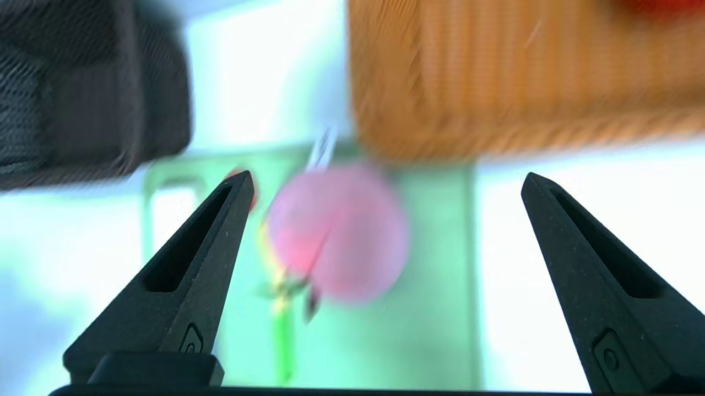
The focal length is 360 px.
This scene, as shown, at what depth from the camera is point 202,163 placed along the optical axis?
43.2cm

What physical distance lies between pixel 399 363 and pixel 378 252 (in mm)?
132

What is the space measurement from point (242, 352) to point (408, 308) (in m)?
0.194

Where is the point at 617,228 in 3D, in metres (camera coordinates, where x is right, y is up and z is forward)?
(0.220, -0.022, 0.298)

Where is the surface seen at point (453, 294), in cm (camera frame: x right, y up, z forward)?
(9.1, -8.5, 33.3)

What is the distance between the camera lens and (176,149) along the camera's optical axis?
0.407 m

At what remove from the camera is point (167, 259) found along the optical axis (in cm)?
8.8

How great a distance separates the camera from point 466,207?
33.5 cm

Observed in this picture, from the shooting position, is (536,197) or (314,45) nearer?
(536,197)

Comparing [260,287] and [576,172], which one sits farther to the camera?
[260,287]

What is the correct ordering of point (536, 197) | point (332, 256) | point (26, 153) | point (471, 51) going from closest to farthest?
point (536, 197) < point (332, 256) < point (471, 51) < point (26, 153)

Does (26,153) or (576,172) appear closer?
(576,172)

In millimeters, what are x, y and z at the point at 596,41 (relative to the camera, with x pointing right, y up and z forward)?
(202, 135, 297)

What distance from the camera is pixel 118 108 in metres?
0.473

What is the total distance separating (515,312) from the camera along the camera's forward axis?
0.317 m

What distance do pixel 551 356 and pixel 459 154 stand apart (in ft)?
0.657

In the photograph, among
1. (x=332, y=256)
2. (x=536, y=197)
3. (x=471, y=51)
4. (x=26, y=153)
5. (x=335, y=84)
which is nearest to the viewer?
(x=536, y=197)

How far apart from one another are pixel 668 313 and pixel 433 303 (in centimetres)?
27.4

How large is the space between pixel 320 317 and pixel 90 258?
1.128 feet

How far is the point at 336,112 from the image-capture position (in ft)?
1.253

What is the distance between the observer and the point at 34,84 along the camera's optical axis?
498 millimetres

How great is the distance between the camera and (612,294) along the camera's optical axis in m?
0.079

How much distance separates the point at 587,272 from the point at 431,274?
0.257 m
